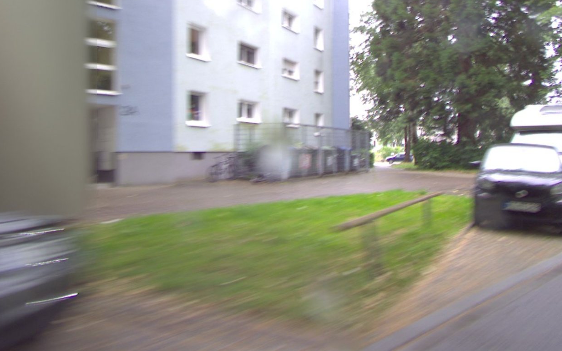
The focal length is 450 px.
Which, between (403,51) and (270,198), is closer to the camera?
(270,198)

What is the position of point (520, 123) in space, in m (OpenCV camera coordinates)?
(6.34, -1.34, 12.24)

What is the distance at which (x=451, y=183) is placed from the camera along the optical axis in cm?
1749

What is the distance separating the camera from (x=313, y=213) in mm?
8925

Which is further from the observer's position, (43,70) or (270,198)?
(43,70)

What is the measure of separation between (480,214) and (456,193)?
5.40 m

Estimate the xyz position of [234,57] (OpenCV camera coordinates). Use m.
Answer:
(-2.23, -5.38, 20.98)

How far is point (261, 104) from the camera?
76.3 feet

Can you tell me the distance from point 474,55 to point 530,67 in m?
4.20

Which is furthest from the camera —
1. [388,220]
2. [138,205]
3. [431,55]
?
[431,55]

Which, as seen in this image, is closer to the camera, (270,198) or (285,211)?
(285,211)

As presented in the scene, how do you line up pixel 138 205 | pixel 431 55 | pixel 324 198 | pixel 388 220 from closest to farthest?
pixel 388 220, pixel 138 205, pixel 324 198, pixel 431 55

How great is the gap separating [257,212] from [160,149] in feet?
25.0

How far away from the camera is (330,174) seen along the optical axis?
2110cm

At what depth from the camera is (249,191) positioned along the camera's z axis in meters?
14.1

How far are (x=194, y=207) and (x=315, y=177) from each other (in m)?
11.0

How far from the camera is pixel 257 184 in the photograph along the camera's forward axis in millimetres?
16303

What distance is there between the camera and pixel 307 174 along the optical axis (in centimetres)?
1928

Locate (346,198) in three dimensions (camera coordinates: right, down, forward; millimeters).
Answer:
(1679, 565, 11767)

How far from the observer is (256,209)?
936 cm

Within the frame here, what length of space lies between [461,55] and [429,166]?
659cm

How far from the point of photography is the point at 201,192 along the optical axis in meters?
13.6

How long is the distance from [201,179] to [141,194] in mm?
5105
